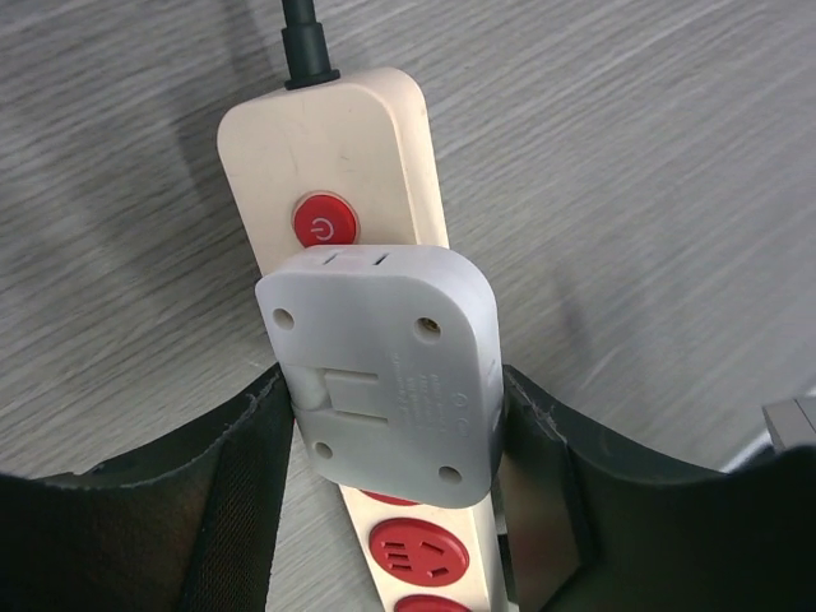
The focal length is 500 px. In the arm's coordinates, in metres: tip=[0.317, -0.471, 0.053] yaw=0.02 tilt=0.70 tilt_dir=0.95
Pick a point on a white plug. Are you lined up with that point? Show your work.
White plug: at (384, 332)
Going straight down, the gripper lands at: (398, 370)
Offset right in the picture ≈ -0.019 m
Offset up in the picture ≈ 0.028 m
Picture right, in the arm's axes = (cos(yaw), sin(yaw)) = (cos(0.02), sin(0.02)) = (1.000, 0.020)
Picture up, in the arm's axes = (-sin(yaw), cos(yaw)) = (-0.020, 1.000)
Move = offset right × picture right + offset up × picture up = -0.019 × (1.000, 0.020) + 0.028 × (-0.020, 1.000) = (-0.020, 0.028) m
New position = tip + move = (0.317, -0.471) + (-0.020, 0.028) = (0.297, -0.443) m
Distance to move = √((-0.020)² + 0.028²) = 0.034 m
Lined up (within 0.02 m)? 0.034 ≥ 0.02, so no
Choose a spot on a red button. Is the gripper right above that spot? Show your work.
Red button: at (324, 219)
Going straight down, the gripper lands at: (398, 370)
Offset right in the picture ≈ -0.024 m
Offset up in the picture ≈ 0.048 m
Picture right, in the arm's axes = (cos(yaw), sin(yaw)) = (cos(0.02), sin(0.02)) = (1.000, 0.020)
Picture up, in the arm's axes = (-sin(yaw), cos(yaw)) = (-0.020, 1.000)
Move = offset right × picture right + offset up × picture up = -0.024 × (1.000, 0.020) + 0.048 × (-0.020, 1.000) = (-0.025, 0.048) m
New position = tip + move = (0.317, -0.471) + (-0.025, 0.048) = (0.292, -0.423) m
Distance to move = √((-0.025)² + 0.048²) = 0.054 m
Lined up (within 0.02 m)? 0.054 ≥ 0.02, so no
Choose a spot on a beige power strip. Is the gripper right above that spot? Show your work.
Beige power strip: at (329, 165)
Going straight down, the gripper lands at: (398, 370)
Offset right in the picture ≈ -0.023 m
Offset up in the picture ≈ 0.060 m
Picture right, in the arm's axes = (cos(yaw), sin(yaw)) = (cos(0.02), sin(0.02)) = (1.000, 0.020)
Picture up, in the arm's axes = (-sin(yaw), cos(yaw)) = (-0.020, 1.000)
Move = offset right × picture right + offset up × picture up = -0.023 × (1.000, 0.020) + 0.060 × (-0.020, 1.000) = (-0.024, 0.060) m
New position = tip + move = (0.317, -0.471) + (-0.024, 0.060) = (0.293, -0.411) m
Distance to move = √((-0.024)² + 0.060²) = 0.065 m
Lined up (within 0.02 m)? 0.065 ≥ 0.02, so no
